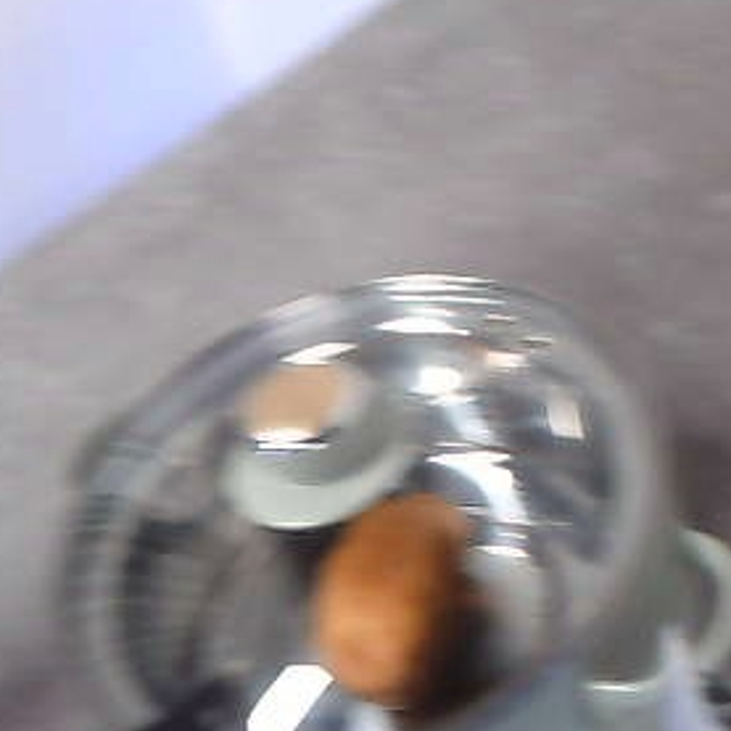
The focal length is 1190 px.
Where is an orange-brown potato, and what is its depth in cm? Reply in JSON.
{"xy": [389, 600], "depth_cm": 45.9}
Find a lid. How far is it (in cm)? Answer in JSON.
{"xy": [455, 389], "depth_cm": 52.1}
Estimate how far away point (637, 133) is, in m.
0.781
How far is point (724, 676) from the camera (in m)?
0.513
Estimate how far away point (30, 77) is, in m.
1.407
